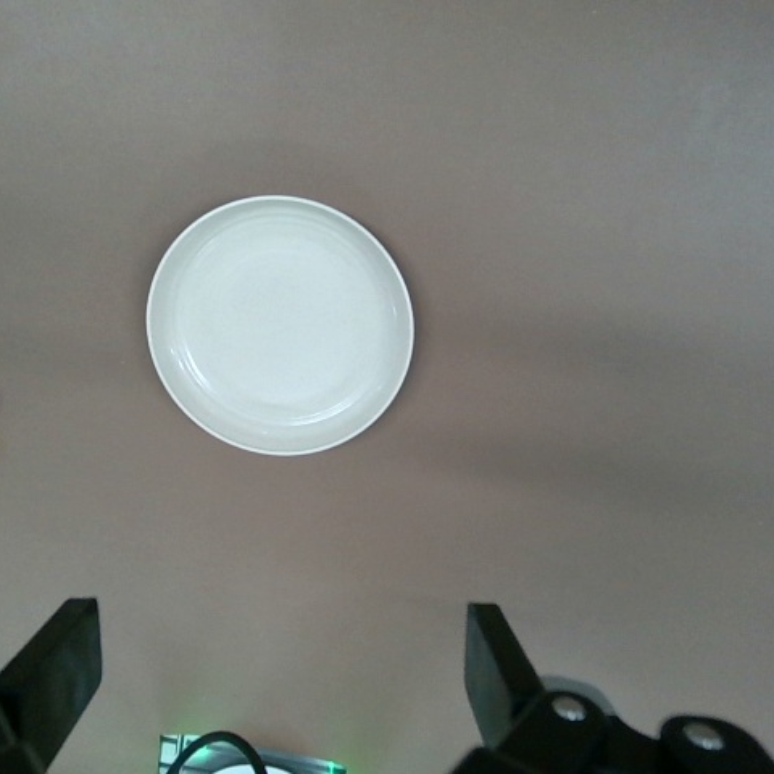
how far is the plate at 281,331 in front of gripper along the direction its pointing
[mm] Answer in a sentence.
Projected onto the approach axis, the distance from the fingertips to the plate at 281,331 comes to 331 mm.
Tell me whether the plate at 281,331 is left or right of the end effector. Answer in a sentence.
Aligning the TCP with the plate at 281,331 requires a shift to the left.
